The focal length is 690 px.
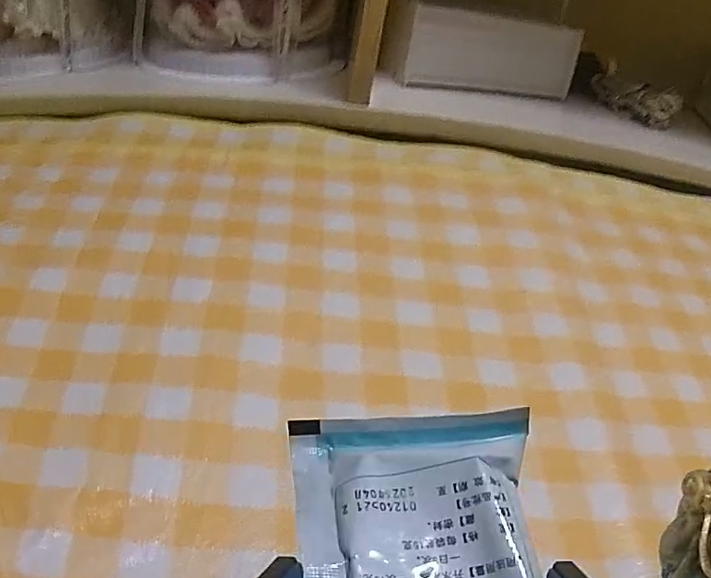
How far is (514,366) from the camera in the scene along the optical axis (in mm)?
349

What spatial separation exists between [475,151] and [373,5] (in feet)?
0.461

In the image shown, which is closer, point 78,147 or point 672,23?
point 78,147

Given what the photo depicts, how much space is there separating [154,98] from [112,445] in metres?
0.345

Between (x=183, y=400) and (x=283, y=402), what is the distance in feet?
0.146

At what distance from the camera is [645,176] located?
1.933 feet

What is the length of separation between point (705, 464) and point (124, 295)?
312 mm

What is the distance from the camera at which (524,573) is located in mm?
137

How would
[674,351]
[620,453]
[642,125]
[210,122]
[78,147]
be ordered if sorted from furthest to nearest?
[642,125] > [210,122] > [78,147] > [674,351] > [620,453]

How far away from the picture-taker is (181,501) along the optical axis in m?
0.253

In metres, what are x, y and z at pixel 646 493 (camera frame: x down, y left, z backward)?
(0.094, -0.137, -0.293)

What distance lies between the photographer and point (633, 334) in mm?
387

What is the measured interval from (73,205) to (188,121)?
142mm

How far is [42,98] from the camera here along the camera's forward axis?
51.6 cm

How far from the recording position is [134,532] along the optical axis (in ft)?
0.782

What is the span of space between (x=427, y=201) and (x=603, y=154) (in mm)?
203

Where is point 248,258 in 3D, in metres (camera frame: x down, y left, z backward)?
(-0.018, 0.060, -0.384)

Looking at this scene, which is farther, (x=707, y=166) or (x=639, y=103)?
(x=639, y=103)

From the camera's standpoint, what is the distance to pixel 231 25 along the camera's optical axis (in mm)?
551

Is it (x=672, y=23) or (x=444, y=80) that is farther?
(x=672, y=23)

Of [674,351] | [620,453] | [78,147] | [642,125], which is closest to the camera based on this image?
[620,453]

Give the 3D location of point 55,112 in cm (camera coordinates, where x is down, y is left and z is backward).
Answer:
(-15.4, 24.8, -52.2)

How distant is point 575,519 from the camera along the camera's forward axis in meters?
0.277
